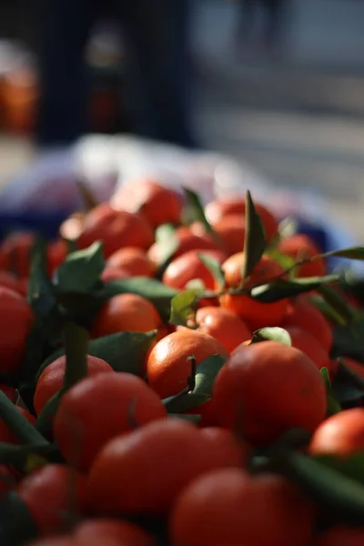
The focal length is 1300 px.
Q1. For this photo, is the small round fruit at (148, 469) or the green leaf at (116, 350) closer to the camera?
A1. small round fruit

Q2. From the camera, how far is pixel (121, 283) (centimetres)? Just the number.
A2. 79.4

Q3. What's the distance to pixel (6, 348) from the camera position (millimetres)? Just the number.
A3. 735

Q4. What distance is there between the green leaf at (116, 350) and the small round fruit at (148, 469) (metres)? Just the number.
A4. 0.165

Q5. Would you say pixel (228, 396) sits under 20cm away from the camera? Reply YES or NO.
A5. NO.

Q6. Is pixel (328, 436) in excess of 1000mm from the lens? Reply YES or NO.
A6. NO.

